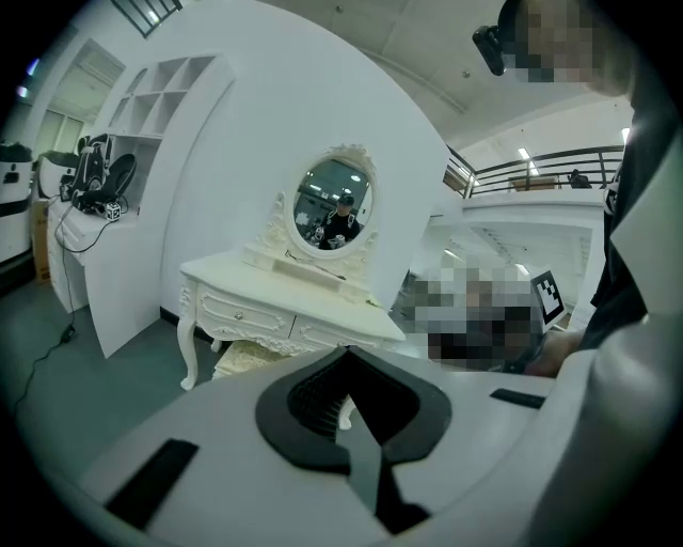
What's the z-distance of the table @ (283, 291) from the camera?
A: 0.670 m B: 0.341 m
A
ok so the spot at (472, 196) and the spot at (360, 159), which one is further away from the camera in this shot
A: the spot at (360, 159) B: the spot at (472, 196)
B
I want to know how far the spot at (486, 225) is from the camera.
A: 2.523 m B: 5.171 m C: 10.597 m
A
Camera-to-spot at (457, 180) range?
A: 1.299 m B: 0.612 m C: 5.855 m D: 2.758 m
D
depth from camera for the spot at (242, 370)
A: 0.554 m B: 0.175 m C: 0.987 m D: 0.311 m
A
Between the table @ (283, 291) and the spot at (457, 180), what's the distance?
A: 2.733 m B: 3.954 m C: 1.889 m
B
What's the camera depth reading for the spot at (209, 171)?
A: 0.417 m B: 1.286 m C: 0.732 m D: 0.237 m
C
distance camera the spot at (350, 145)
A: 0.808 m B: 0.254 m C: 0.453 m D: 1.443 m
A
